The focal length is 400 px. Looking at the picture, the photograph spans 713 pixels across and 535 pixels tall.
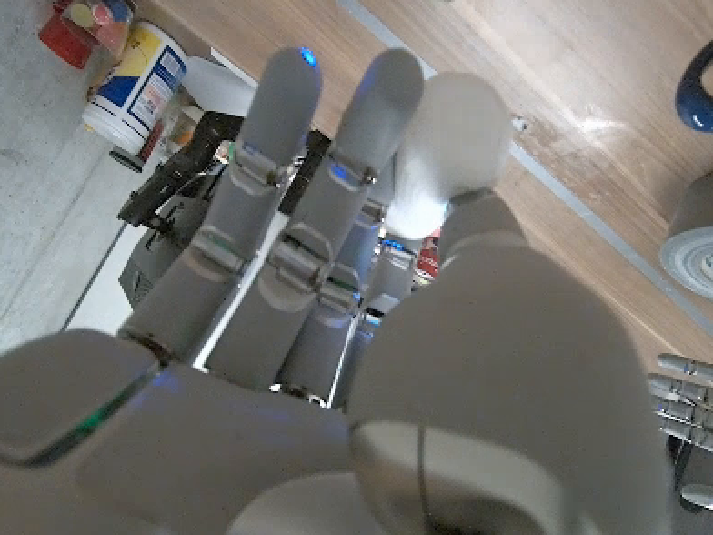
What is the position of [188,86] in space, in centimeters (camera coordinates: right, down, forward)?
(-38.5, -38.0, 97.1)

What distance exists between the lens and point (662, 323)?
22.14 inches

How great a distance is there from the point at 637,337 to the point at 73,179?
1.513m

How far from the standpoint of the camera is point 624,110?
310mm

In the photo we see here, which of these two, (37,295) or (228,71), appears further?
(37,295)

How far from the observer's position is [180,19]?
55.0 cm

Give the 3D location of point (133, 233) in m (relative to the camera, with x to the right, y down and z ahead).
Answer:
(-1.140, -0.152, 2.119)

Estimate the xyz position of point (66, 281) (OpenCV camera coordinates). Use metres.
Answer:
(-1.190, 0.058, 1.691)

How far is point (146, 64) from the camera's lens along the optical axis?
79.4 cm

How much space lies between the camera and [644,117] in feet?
1.003

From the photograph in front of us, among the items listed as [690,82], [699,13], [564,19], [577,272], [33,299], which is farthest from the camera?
[33,299]

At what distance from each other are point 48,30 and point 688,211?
0.998 m

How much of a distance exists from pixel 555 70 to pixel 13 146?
1.080 m

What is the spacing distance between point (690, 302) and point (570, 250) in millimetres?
150

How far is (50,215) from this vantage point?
1.254 meters

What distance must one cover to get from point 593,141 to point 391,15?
0.651 ft

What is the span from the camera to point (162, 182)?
812 mm

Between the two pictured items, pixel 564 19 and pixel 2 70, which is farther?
pixel 2 70

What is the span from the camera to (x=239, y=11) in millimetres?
468

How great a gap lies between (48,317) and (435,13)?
1.967m

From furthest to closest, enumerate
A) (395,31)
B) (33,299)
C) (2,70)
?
(33,299), (2,70), (395,31)

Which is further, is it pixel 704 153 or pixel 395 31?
pixel 395 31

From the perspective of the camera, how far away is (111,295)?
205.1 centimetres
